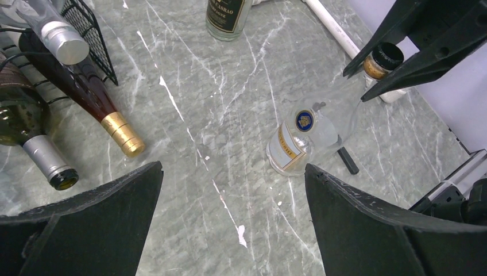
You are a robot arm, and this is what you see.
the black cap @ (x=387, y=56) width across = 3 centimetres
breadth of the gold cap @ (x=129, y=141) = 3 centimetres
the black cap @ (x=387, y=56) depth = 23 centimetres
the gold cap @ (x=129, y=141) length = 7 centimetres
